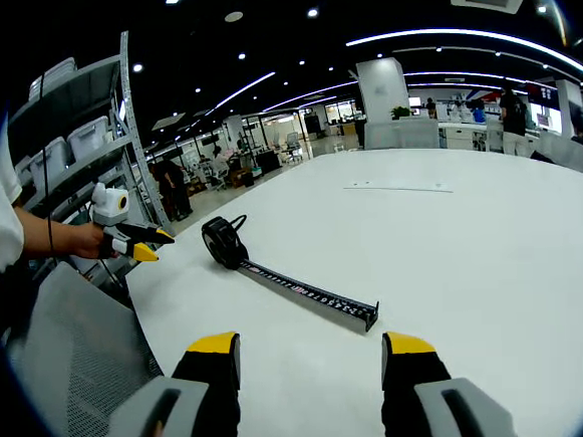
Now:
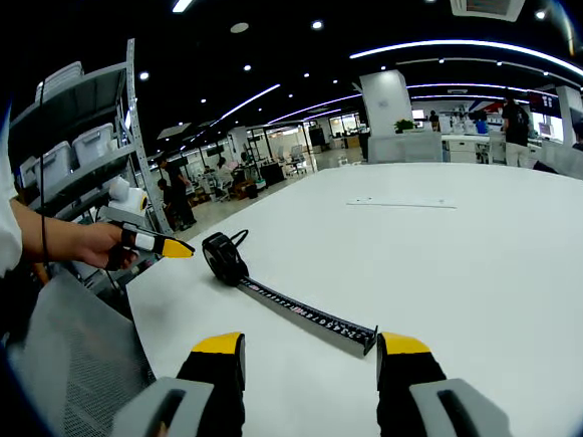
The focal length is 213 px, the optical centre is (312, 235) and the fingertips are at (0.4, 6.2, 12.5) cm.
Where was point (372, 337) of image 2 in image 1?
[374, 313]
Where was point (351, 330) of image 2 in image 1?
[353, 306]
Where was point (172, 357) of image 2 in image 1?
[174, 344]
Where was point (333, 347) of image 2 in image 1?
[335, 324]
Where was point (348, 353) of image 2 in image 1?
[350, 330]
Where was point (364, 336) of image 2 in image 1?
[365, 312]
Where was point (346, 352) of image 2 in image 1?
[348, 329]
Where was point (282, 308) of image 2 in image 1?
[283, 289]
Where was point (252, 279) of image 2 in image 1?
[252, 262]
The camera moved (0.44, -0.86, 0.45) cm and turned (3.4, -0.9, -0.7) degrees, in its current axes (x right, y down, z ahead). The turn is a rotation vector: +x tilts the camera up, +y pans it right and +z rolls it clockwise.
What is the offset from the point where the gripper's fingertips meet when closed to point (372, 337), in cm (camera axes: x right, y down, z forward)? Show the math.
Match in image 1: (374, 313)
Lens distortion: too large to triangulate
Estimated depth ≈ 18.3 cm
Right of the camera ≈ 5.8 cm
Down from the camera ≈ 9.8 cm
Offset = (right, down, depth) − fingertips = (5.8, 9.8, 18.3) − (0.4, 6.2, 12.5) = (5.4, 3.6, 5.8) cm
Between the fingers? no
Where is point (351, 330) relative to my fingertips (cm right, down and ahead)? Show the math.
Match in image 1: (353, 306)
Lens distortion: small
With the camera's turn undone = (353, 306) rotated by (-3.4, 0.9, 0.7) degrees = (356, 321)
Shift in y = 321 − 330 = -9 px, too small to triangulate
Estimated depth ≈ 19.8 cm
Right of the camera ≈ 4.0 cm
Down from the camera ≈ 9.6 cm
Offset = (right, down, depth) − fingertips = (4.0, 9.6, 19.8) − (0.4, 6.2, 12.5) = (3.6, 3.4, 7.3) cm
Between the fingers? no
